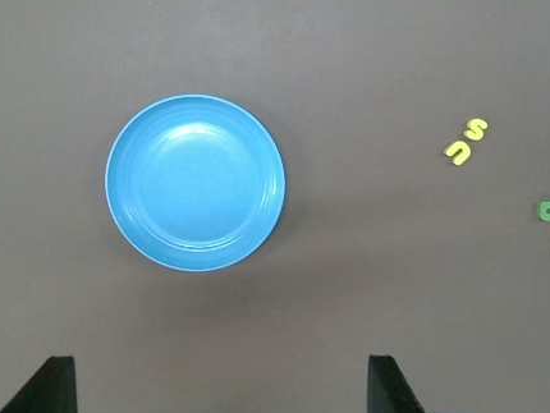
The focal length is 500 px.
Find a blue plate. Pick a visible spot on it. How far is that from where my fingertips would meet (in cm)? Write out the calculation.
Where the fingertips would meet: pixel (223, 366), depth ≈ 16.4 cm
Blue plate: pixel (195, 173), depth ≈ 56.1 cm
Forward = object depth - fingertip depth = 56.1 - 16.4 = 39.7 cm
Right of the fingertips ≈ -5.7 cm
Down from the fingertips ≈ -6.9 cm
Total distance = √(forward² + right² + down²) = √(39.7² + (-5.7)² + (-6.9)²) = 40.7 cm
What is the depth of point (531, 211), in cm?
58.0
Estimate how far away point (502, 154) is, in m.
0.57
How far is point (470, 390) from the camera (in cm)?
60.9
